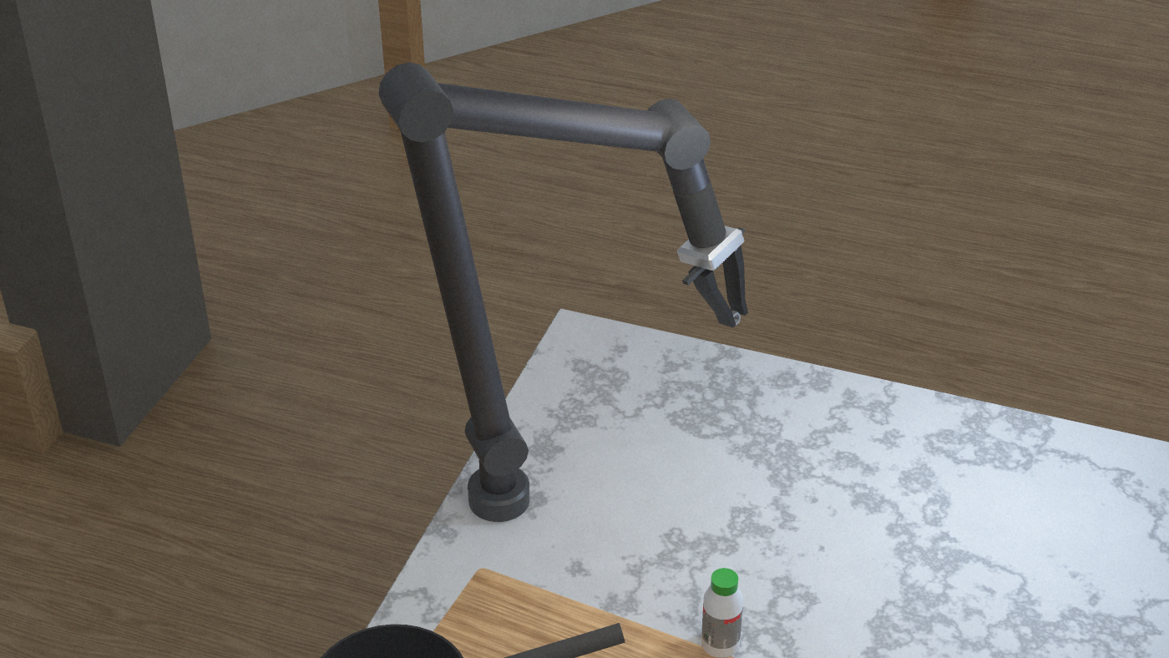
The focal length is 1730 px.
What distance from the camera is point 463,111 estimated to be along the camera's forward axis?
5.787ft

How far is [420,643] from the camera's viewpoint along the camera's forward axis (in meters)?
1.871

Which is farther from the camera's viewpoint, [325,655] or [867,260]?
[867,260]

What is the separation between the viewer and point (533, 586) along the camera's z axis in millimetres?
2034

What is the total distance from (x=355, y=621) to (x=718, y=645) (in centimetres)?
114.8

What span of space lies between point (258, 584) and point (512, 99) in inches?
57.78

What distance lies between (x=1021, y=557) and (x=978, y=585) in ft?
0.248

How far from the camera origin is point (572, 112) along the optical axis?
1853mm

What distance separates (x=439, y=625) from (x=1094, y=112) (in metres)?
2.776

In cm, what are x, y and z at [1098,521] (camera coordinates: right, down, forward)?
(63.0, 23.6, 211.4)

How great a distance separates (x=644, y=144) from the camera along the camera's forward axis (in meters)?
1.927

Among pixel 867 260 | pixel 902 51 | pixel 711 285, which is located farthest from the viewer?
pixel 902 51

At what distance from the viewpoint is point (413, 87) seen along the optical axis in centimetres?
172.1

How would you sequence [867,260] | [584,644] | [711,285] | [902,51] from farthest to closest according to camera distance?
[902,51], [867,260], [711,285], [584,644]

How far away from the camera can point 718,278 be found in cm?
369.3

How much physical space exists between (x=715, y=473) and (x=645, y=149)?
0.467 m

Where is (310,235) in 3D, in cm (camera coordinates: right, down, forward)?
(-60.8, -20.6, 382.3)

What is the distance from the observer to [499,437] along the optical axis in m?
2.043

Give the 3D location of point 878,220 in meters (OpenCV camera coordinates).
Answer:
(0.657, -0.244, 3.860)

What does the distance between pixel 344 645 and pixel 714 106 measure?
261.6cm

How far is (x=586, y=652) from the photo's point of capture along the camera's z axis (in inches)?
71.53

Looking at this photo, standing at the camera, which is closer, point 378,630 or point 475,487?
point 378,630
